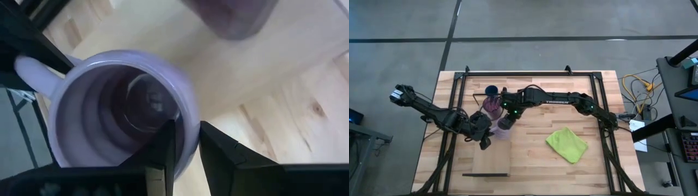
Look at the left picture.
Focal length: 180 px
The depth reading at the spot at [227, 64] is 19.1 cm.
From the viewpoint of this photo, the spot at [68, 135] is 10.3 cm away.
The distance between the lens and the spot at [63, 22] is 36.2 cm.
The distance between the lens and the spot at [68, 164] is 9.8 cm.
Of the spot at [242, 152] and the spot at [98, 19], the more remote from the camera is the spot at [98, 19].
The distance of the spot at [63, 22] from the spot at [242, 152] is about 42.6 cm.
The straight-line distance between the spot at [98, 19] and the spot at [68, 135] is 28.2 cm.
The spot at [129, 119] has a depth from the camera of 14.3 cm.
